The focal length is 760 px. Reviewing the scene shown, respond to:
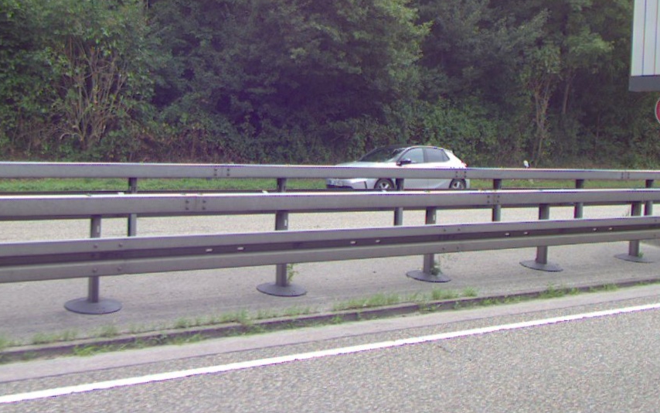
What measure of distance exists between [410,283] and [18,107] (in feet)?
59.8

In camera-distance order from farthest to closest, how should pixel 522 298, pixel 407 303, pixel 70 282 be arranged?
pixel 522 298, pixel 407 303, pixel 70 282

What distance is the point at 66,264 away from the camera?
606cm

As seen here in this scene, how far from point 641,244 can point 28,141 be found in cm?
1774

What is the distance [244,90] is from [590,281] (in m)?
20.0

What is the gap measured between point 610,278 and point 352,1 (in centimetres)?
1817

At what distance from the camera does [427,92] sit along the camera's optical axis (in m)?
33.5

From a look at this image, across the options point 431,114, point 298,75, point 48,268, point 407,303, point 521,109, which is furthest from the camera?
point 521,109

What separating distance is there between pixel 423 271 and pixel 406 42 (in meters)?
21.1

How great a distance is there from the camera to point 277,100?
28.7 metres

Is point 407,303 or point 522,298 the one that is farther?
point 522,298

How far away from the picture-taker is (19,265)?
585cm

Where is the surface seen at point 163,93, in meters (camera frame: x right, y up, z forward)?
(-6.17, 4.02, 27.47)

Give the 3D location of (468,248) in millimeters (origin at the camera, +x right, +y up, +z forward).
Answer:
(1832, -526, 10593)

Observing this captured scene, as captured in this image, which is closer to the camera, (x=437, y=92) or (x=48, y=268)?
(x=48, y=268)

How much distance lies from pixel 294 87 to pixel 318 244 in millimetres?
21672

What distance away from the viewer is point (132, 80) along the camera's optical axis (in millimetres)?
24604

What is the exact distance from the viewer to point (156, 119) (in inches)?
997

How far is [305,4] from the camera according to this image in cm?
2951

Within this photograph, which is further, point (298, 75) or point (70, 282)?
point (298, 75)

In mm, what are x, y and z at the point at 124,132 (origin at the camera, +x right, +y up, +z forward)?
(-6657, 2286, 23998)

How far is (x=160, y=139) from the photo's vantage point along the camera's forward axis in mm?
25116

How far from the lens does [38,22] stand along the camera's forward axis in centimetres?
2271
